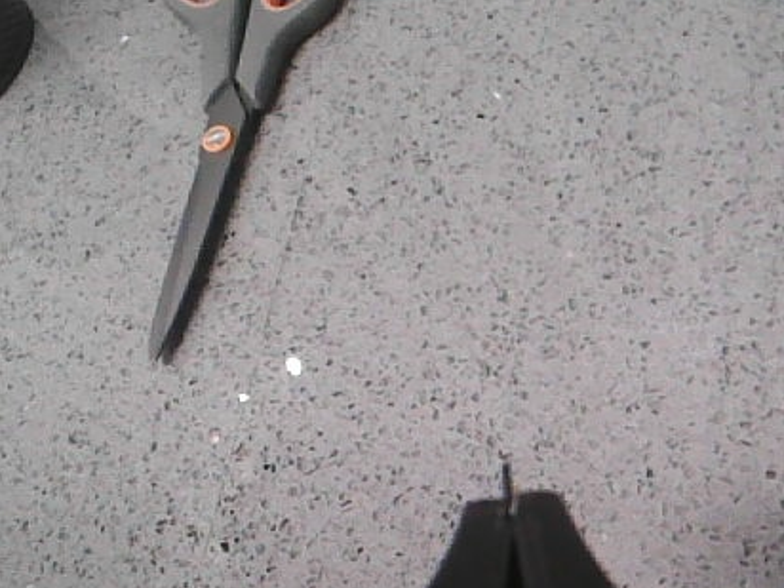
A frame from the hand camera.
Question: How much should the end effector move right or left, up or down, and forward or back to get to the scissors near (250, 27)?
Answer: Left by 3.7 inches, then up by 1.9 inches, then forward by 10.1 inches

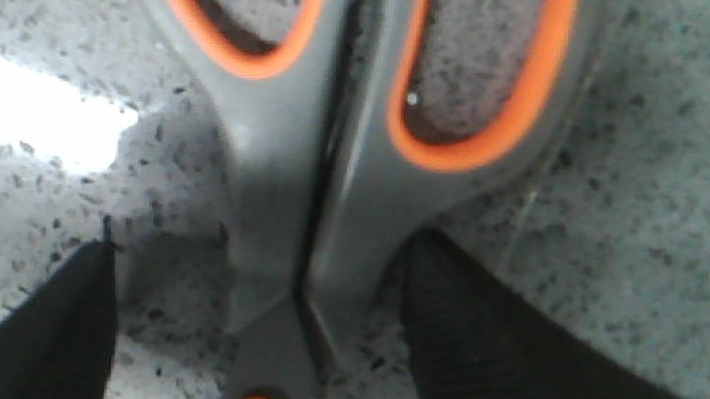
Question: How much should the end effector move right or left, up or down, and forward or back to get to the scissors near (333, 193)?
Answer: Right by 0.4 inches, then up by 0.6 inches, then forward by 0.1 inches

